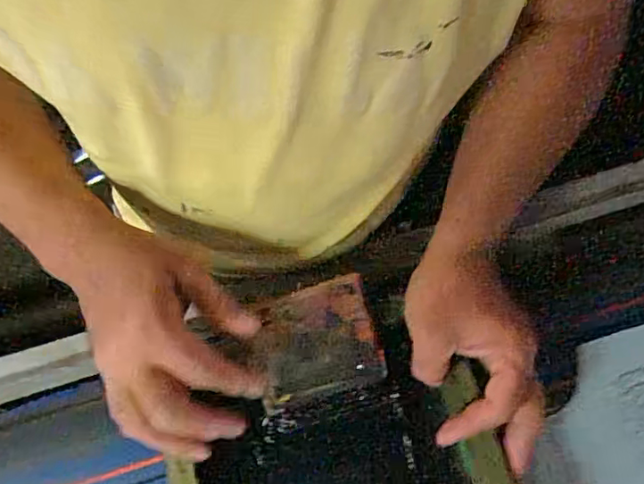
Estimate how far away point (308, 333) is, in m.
0.425
